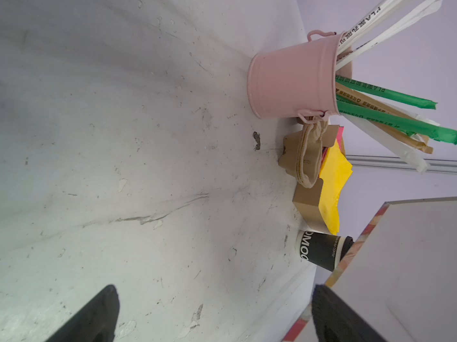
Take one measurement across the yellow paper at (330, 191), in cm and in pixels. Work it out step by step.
Actual size ≈ 18.7 cm
Opposite edges: (324, 222), (340, 151)
Size in pixels = √((340 - 324)² + (222 - 151)²) = 73 px
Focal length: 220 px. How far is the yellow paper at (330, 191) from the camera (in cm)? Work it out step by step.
Depth = focal length · actual size / size in pixels = 220 · 18.7 / 73 = 56.4 cm
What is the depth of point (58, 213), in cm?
15.4
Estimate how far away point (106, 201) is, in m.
0.178
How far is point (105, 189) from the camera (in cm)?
17.7
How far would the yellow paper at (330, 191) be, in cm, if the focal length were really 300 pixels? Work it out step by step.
Depth = focal length · actual size / size in pixels = 300 · 18.7 / 73 = 76.8 cm
